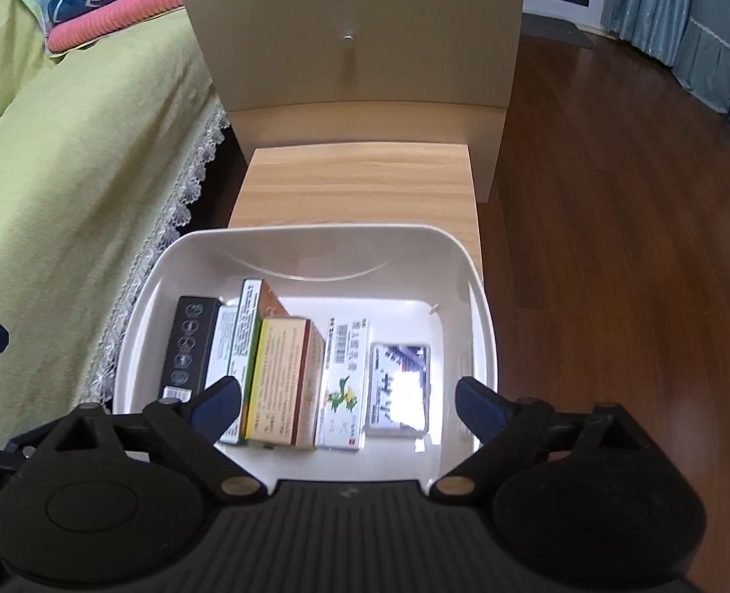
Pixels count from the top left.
(1) Need depth of the spot at (620, 233) from the camera. Use cm.
Solution: 67.9 cm.
(2) Need depth of the spot at (547, 185) from the camera. Use cm.
Solution: 75.9 cm.
(3) Need depth of the spot at (436, 366) from the camera. Use cm.
Solution: 35.8 cm.
(4) Need depth of the spot at (554, 91) from the camera. Use cm.
Solution: 102.7 cm.
(5) Need depth of the spot at (285, 55) from the camera. Use cm.
Solution: 38.4 cm.
(6) Need depth of the white bin near (484, 321) from the camera. Use cm.
Solution: 25.8 cm.
(7) Depth estimate for the spot at (117, 69), please. Use cm.
Solution: 39.2 cm.
(8) How far away does the spot at (437, 146) sit from the point where this was shot in cm?
Solution: 49.1 cm.
